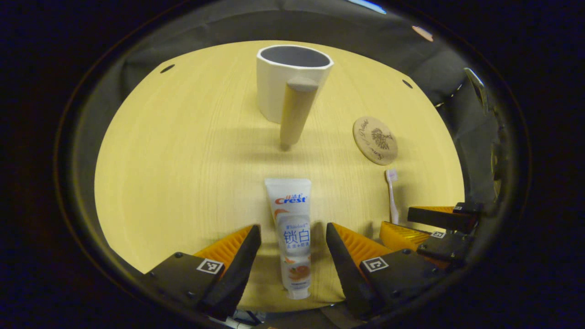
Query: Estimate how far from the lens the cup at (292, 82) is. I need it in cm. Reply in plain English.
Result: Its depth is about 9.6 centimetres.
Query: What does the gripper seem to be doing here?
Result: reaching for a tube
Query: Which is closer to the camera if you compare the point at (364, 201) and the toothpaste at (292, 233)? Reply in plain English.
Result: The toothpaste at (292, 233) is closer.
Query: What's the range from the camera to the point at (362, 228) (cm)? Reply in plain English.
Result: Its depth is about 17.9 centimetres.
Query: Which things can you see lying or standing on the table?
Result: white mug, toothpaste tube, toothbrush, round wooden disc
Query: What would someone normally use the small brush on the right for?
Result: brushing teeth
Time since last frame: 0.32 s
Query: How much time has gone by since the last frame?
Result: 0.32 s
Query: Depth to the desktop at (183, 160), please. I need it in cm. Reply in plain English.
Result: About 17.0 centimetres.
